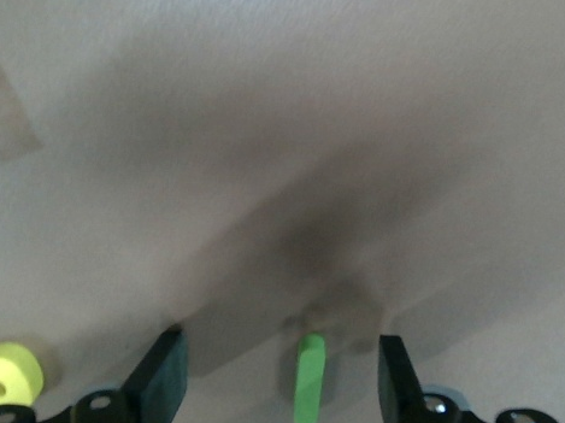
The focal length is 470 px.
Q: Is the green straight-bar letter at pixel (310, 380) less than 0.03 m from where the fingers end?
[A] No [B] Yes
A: B
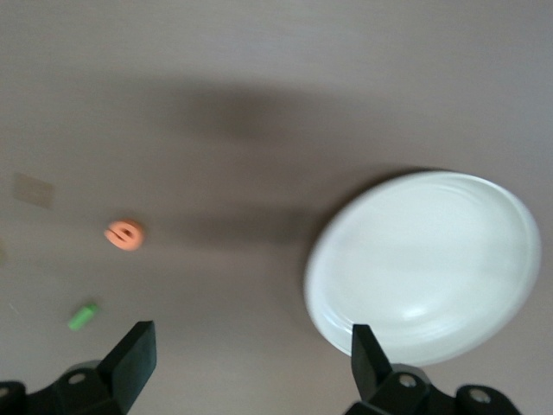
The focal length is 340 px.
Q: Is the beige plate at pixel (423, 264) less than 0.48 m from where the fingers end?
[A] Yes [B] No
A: A
